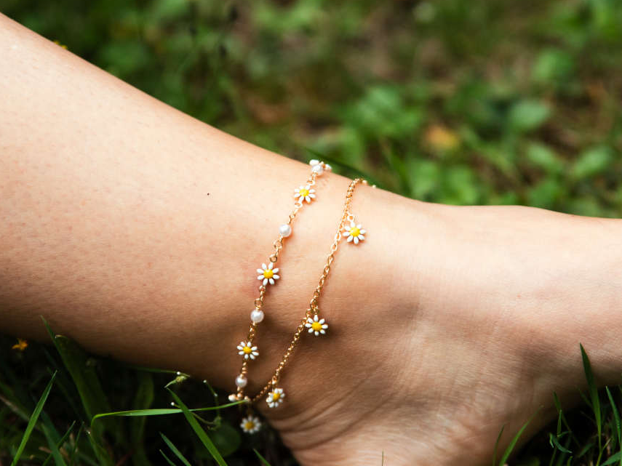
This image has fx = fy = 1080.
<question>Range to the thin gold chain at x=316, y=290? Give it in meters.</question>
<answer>Its depth is about 0.360 m.</answer>
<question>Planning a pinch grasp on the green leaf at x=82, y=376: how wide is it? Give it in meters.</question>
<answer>Probably around 0.008 m.</answer>
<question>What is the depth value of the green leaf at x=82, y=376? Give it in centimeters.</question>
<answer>Approximately 36.6 cm.</answer>
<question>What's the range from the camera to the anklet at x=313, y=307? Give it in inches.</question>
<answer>Around 14.2 in.</answer>
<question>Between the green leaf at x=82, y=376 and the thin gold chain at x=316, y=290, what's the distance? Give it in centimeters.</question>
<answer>Around 8.5 cm, point to point.</answer>
